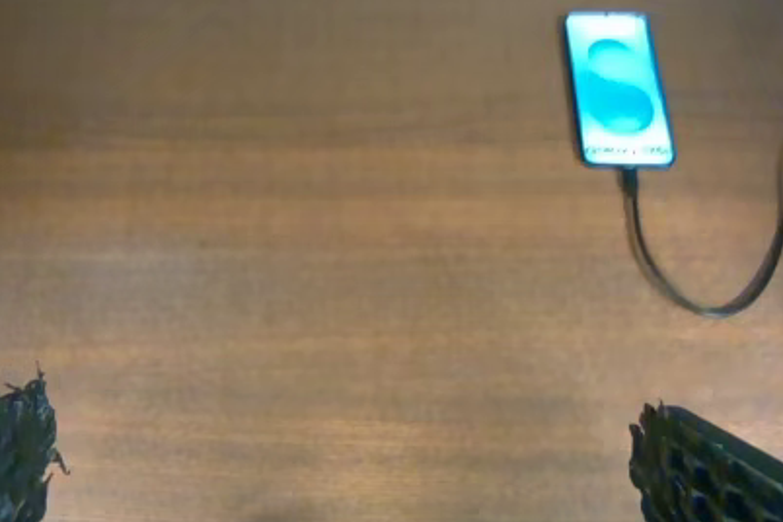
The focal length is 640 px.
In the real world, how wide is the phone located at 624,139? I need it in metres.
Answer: about 0.078 metres
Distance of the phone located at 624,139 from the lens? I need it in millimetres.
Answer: about 527 millimetres
